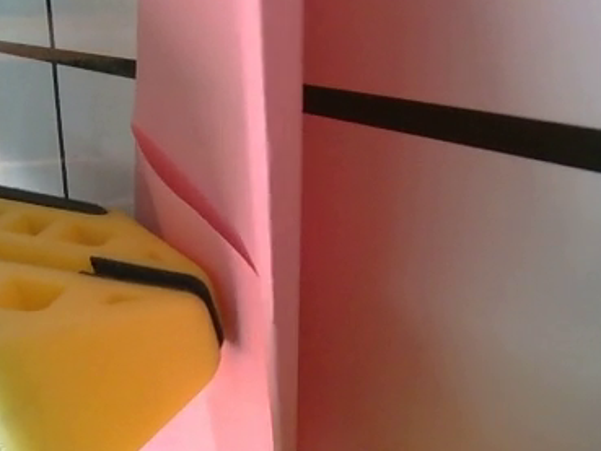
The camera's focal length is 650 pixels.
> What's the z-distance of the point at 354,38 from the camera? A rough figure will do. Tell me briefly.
Roughly 8 cm.
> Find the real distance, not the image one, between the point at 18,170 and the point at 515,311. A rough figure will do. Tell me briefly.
Best guess: 20 cm.
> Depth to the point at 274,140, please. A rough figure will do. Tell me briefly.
9 cm from the camera.
